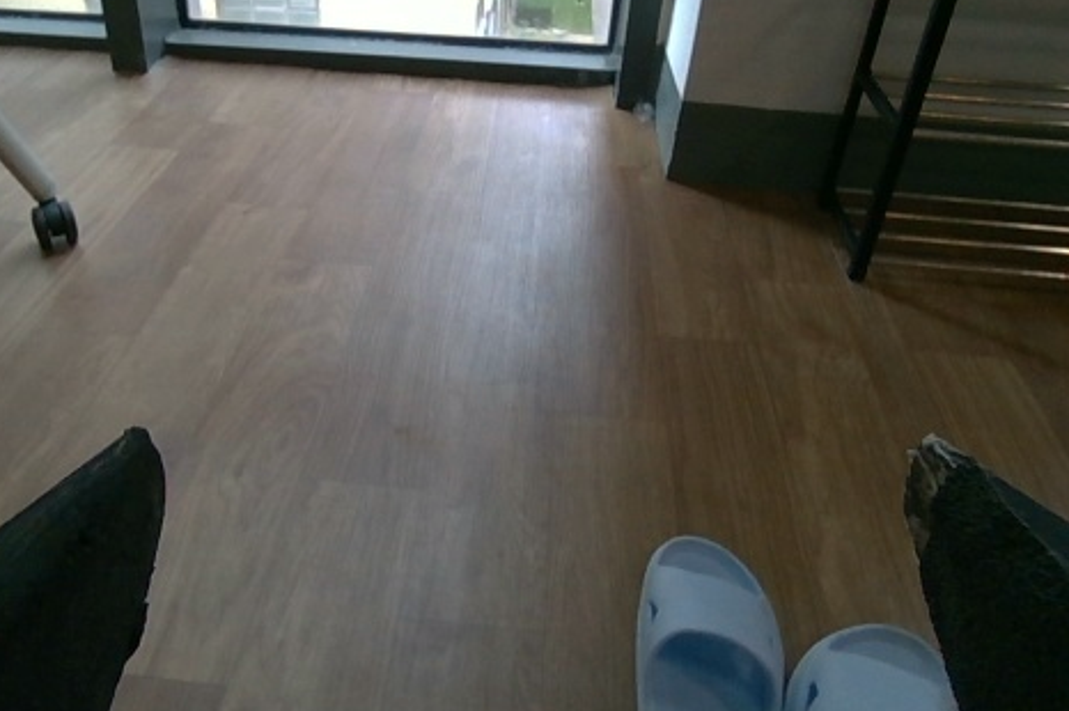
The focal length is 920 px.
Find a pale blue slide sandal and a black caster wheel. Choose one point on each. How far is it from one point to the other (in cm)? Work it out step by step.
Pale blue slide sandal: pixel (712, 663), depth ~ 54.9 cm
Black caster wheel: pixel (56, 221), depth ~ 104.3 cm
Difference in the image plane ~ 67.1 cm
Depth difference = 104.3 - 54.9 = 49.4 cm
Total distance = sqrt(difference in the image plane**2 + depth difference**2) = sqrt(67.1**2 + 49.4**2) = 83.3 cm
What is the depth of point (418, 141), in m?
1.311
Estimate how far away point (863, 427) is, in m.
0.811
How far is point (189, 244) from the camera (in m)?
1.064
